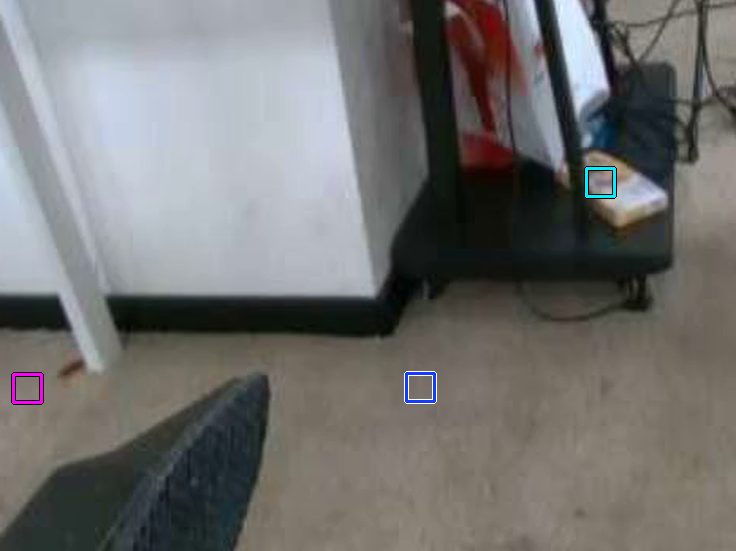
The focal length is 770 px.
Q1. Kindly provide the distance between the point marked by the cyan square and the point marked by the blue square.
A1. Approx. 373 millimetres.

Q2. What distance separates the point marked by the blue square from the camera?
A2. Approx. 1036 millimetres.

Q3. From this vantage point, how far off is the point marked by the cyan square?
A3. Approx. 1141 millimetres.

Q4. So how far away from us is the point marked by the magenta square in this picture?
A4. Approx. 1230 millimetres.

